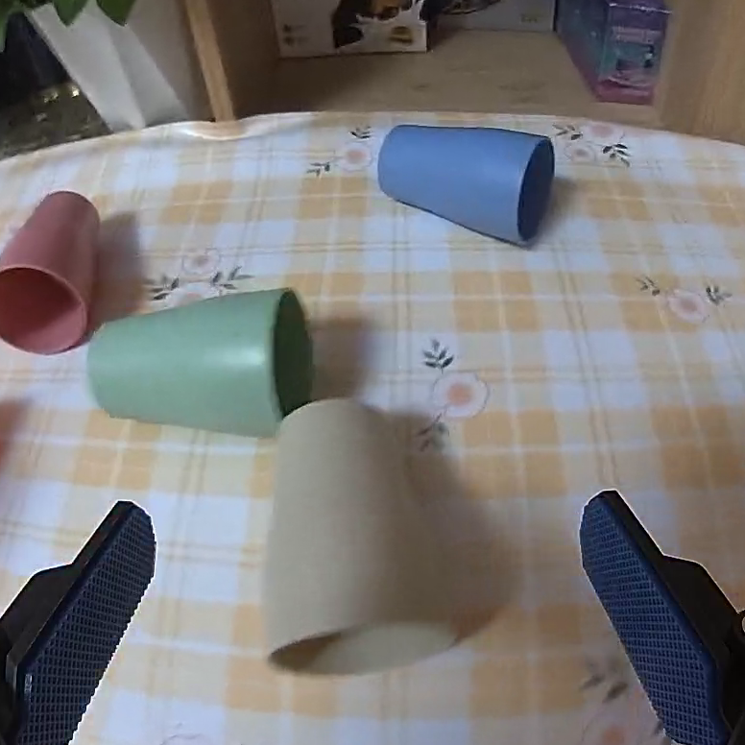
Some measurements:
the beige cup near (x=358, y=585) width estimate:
61 mm
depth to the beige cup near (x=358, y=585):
188 mm
